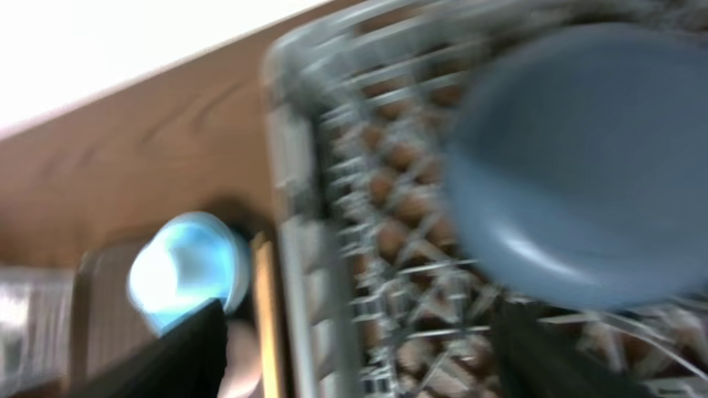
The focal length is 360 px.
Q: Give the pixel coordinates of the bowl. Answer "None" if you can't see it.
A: <585, 166>
